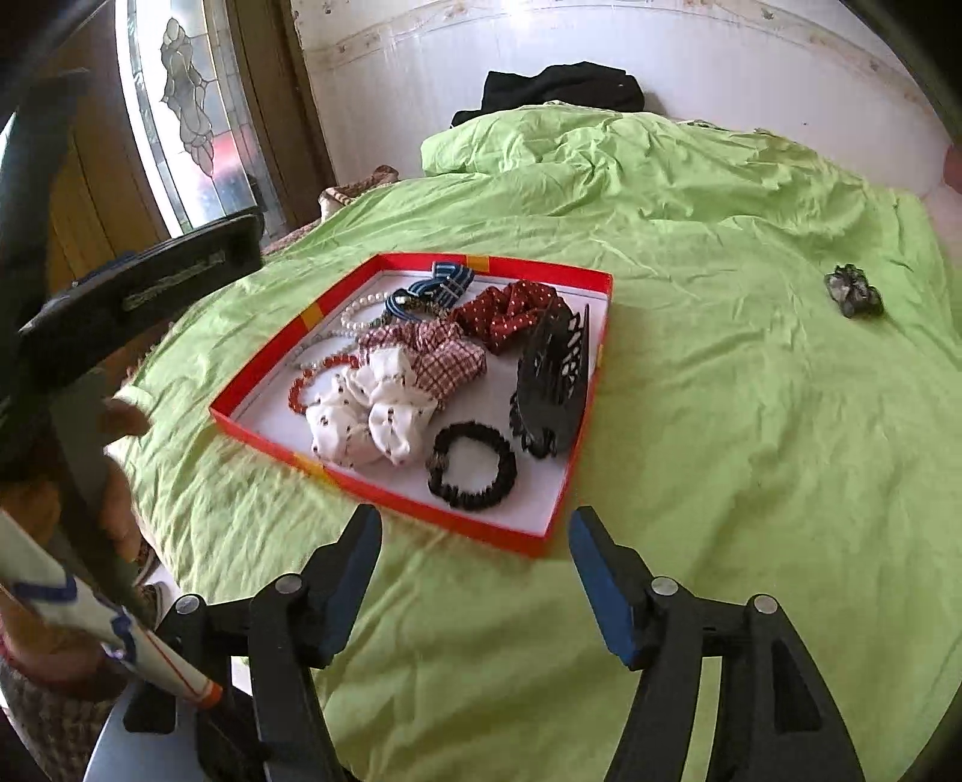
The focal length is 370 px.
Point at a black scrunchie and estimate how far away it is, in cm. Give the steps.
Location: (469, 500)
Opposite edges: (432, 453), (514, 482)
Size in the image = sqrt((514 - 432)^2 + (482 - 453)^2) = 87 px
Real size: about 5.1 cm
Depth = focal length * real size / size in the image = 370 * 5.1 / 87 = 21.7 cm
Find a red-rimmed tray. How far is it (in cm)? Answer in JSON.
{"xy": [252, 411], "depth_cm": 27.1}
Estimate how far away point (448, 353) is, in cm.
23.6
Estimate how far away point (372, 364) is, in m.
0.208
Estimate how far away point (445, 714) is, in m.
0.124
